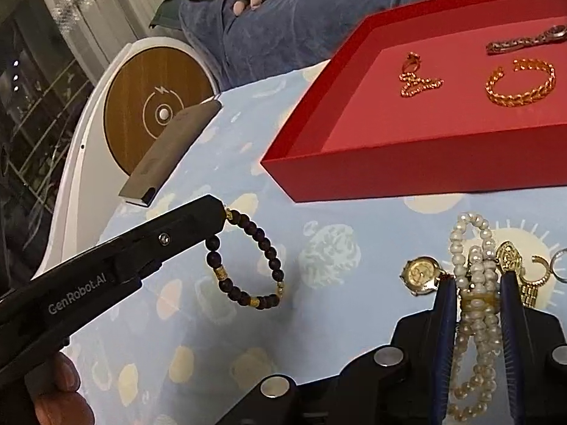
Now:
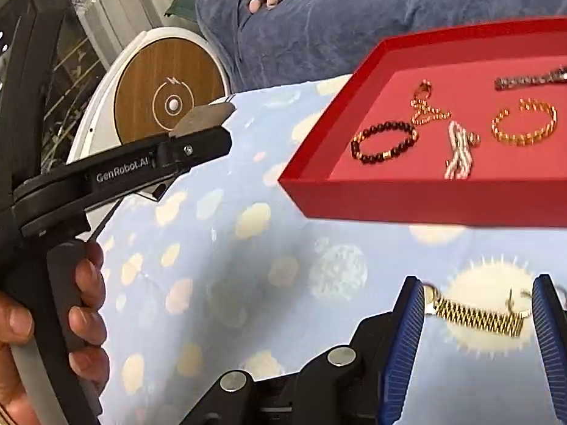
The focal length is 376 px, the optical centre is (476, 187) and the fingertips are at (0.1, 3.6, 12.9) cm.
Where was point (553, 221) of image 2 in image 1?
[562, 179]
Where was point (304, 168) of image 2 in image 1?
[289, 148]
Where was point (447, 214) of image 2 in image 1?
[444, 182]
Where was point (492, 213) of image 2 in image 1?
[494, 176]
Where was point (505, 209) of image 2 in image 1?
[508, 167]
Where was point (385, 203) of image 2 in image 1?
[376, 176]
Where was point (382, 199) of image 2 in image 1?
[373, 171]
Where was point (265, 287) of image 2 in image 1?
[254, 279]
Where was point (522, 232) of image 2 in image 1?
[528, 193]
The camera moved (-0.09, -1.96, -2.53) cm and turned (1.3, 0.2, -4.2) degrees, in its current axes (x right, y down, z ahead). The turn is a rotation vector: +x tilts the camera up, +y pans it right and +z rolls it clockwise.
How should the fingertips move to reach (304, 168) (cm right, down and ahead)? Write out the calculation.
Match in image 1: (289, 148)
Lens distortion: too large to triangulate
Estimated depth ≈ 30.9 cm
Right of the camera ≈ -15.3 cm
Down from the camera ≈ -1.6 cm
From the fingertips = (right, down, depth) - fingertips = (-15.3, -1.6, 30.9) - (0.1, 3.6, 12.9) = (-15.4, -5.2, 18.0) cm
Between the fingers? no
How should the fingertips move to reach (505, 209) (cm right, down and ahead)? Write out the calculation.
Match in image 1: (508, 167)
Lens distortion: small
With the camera's turn undone = (508, 167) rotated by (-1.3, -0.2, 4.2) degrees = (508, 178)
Disparity in y = 178 - 209 = -31 px
Pixels from centre = 178 - 187 = -9 px
Depth = (focal length × move down - pixels from centre × move ahead) / disparity = (376 × (-1.96) - (-9) × (-2.53)) / (-31) = (-736.96 - 22.77) / (-31) = -759.73 / (-31) = 24.5 cm
Right of the camera = (x - centre x) × depth / focal length = (505 - 476) × 24.5 / 376 = 1.9 cm
Down from the camera = (y - centre y) × depth / focal length = (209 - 187) × 24.5 / 376 = 1.4 cm
From the fingertips = (right, down, depth) - fingertips = (1.9, 1.4, 24.5) - (0.1, 3.6, 12.9) = (1.8, -2.2, 11.6) cm
Between the fingers? no
